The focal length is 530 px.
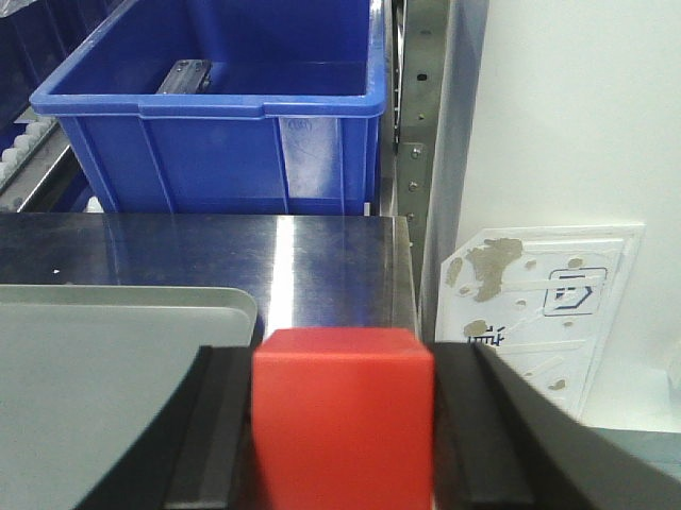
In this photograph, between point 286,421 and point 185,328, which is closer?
point 286,421

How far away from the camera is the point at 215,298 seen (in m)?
0.463

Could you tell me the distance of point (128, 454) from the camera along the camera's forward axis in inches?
3.13

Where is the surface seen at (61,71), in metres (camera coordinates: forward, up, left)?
(0.556, 0.172, 0.292)

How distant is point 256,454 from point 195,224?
502 millimetres

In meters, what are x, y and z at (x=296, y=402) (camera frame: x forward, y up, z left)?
(0.092, -0.029, 0.008)

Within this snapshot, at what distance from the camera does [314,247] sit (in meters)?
0.541

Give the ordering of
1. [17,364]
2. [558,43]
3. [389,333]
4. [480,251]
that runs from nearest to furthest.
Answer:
[389,333]
[17,364]
[558,43]
[480,251]

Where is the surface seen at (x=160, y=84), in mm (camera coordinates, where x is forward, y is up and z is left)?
(790, 226, 270)

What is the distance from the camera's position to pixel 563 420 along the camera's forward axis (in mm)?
81

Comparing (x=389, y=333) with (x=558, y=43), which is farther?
(x=558, y=43)

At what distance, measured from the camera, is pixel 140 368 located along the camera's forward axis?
0.412m

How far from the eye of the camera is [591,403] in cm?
108.7

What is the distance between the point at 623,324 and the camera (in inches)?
38.06

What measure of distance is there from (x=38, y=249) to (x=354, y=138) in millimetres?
342

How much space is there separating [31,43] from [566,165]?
0.830 metres

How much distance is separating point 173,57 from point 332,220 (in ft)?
1.472

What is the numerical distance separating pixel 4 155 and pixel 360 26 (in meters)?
0.566

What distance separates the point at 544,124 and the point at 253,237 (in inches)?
17.71

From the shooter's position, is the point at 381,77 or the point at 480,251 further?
the point at 480,251

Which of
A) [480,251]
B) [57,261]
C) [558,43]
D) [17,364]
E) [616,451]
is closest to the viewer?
[616,451]

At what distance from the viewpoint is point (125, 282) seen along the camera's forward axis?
0.500 metres

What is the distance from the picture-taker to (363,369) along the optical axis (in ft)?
0.302
